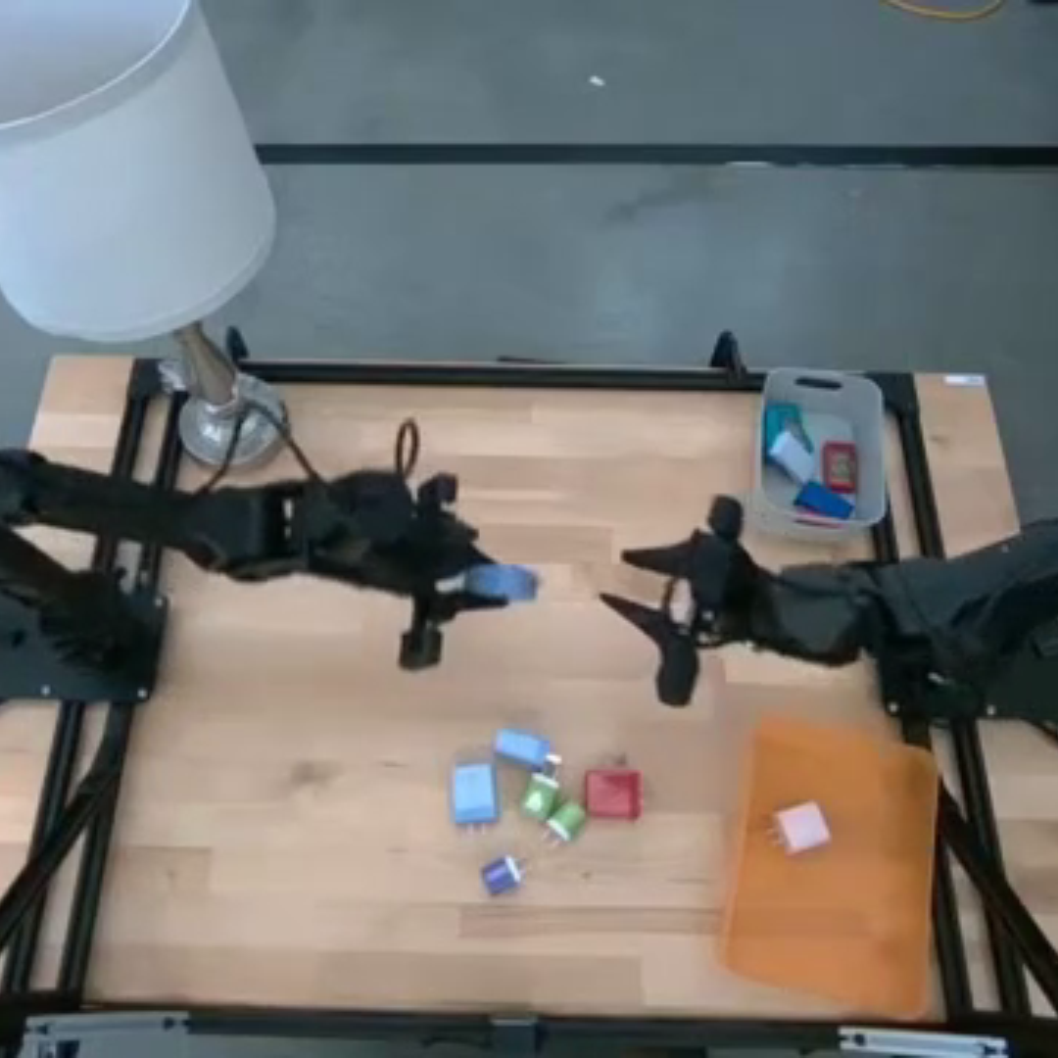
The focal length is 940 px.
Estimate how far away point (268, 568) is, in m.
0.776
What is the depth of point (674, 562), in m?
0.848
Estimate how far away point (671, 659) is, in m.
0.778
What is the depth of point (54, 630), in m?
0.899
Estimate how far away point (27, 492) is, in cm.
68.2
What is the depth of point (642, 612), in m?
0.822
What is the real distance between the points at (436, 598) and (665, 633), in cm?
20.5
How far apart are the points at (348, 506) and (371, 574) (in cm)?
10.3
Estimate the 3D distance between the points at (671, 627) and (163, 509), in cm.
43.2
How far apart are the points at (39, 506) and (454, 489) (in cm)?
35.0
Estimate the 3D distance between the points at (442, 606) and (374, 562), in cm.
7.5
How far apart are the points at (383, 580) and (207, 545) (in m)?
0.158
